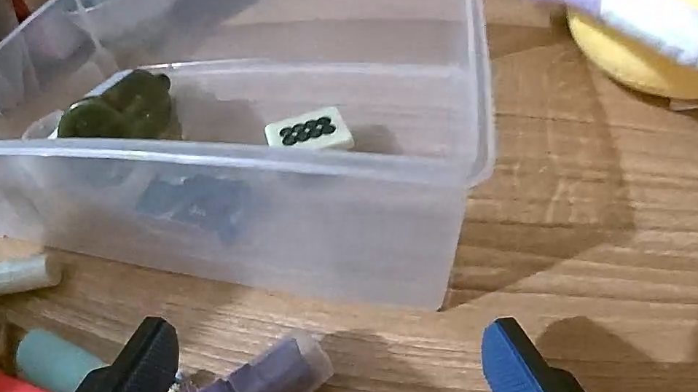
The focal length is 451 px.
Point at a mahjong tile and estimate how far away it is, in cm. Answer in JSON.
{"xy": [310, 127], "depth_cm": 19.1}
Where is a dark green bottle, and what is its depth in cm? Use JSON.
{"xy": [121, 106], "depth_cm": 18.0}
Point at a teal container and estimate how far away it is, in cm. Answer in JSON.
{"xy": [53, 363], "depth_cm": 14.1}
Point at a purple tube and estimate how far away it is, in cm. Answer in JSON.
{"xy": [264, 384], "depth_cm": 12.2}
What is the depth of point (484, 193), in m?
0.180
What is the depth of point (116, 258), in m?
0.184
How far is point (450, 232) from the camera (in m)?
0.111
